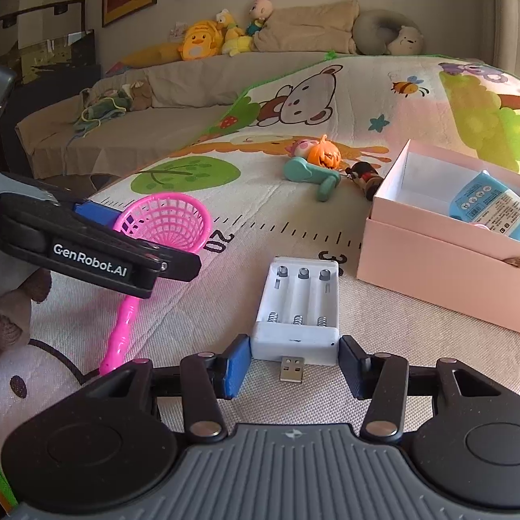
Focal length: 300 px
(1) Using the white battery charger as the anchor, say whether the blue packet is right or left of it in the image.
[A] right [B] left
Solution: A
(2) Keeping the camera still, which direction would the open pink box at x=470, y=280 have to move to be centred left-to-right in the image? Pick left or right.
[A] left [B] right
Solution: A
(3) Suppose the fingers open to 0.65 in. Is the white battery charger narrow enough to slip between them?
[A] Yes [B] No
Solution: B
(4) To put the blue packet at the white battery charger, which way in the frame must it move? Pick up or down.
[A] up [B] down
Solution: B
